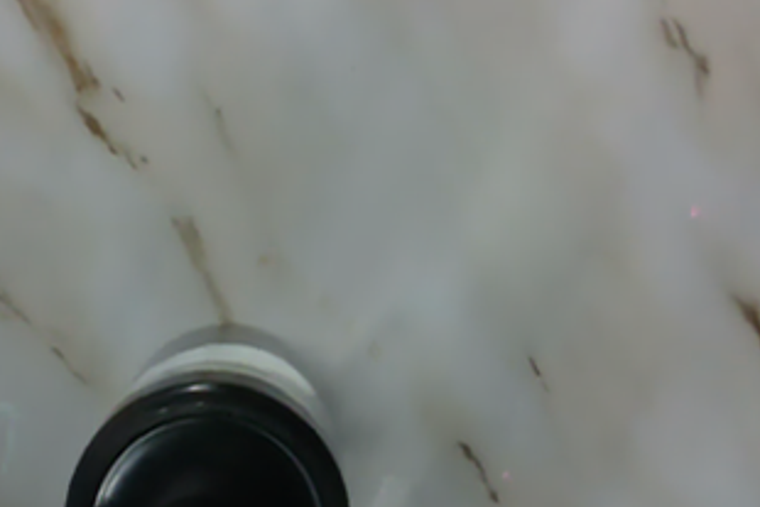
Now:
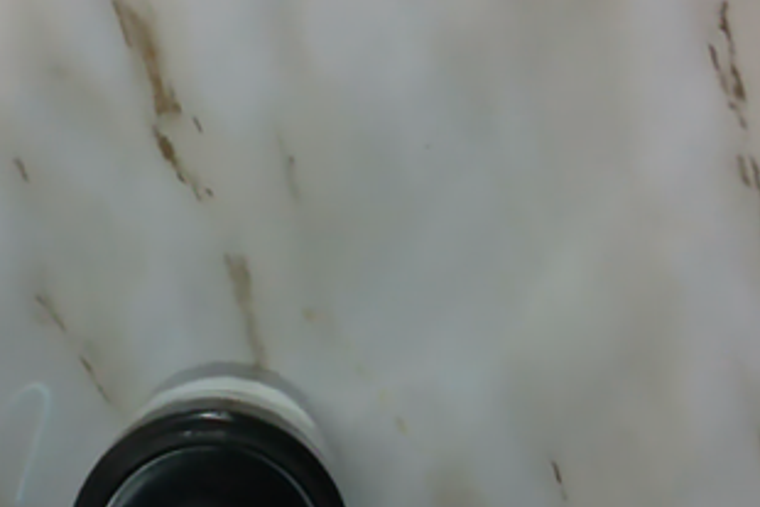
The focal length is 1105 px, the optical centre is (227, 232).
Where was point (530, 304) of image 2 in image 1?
[480, 210]
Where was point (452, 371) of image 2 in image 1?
[415, 289]
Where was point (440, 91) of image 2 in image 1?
[352, 15]
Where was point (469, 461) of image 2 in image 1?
[448, 374]
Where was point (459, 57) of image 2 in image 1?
out of view
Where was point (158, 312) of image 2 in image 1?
[116, 287]
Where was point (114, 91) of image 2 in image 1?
[29, 78]
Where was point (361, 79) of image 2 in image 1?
[272, 18]
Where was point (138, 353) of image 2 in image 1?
[105, 332]
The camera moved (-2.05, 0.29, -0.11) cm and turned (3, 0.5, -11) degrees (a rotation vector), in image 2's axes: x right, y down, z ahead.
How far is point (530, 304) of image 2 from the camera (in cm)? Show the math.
Match in image 1: (480, 210)
Lens distortion: small
With the camera's turn undone = (480, 210) rotated by (-3, -0.5, 11) degrees = (464, 315)
Shift in x = 464 − 530 = -66 px
Pixels from centre = 464 − 227 = 237 px
Depth = (focal length × move right − pixels from centre × move ahead) ÷ shift = (1105 × (-2.05) − 237 × (-0.11)) ÷ (-66) = (-2265.25 − (-26.07)) ÷ (-66) = -2239.18 ÷ (-66) = 33.9 cm
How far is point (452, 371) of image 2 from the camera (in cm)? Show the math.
Match in image 1: (415, 289)
Lens distortion: small
With the camera's turn undone = (415, 289) rotated by (-3, -0.5, 11) degrees = (386, 381)
Shift in x = 386 − 452 = -66 px
Pixels from centre = 386 − 227 = 159 px
Depth = (focal length × move right − pixels from centre × move ahead) ÷ shift = (1105 × (-2.05) − 159 × (-0.11)) ÷ (-66) = (-2265.25 − (-17.49)) ÷ (-66) = -2247.76 ÷ (-66) = 34.1 cm
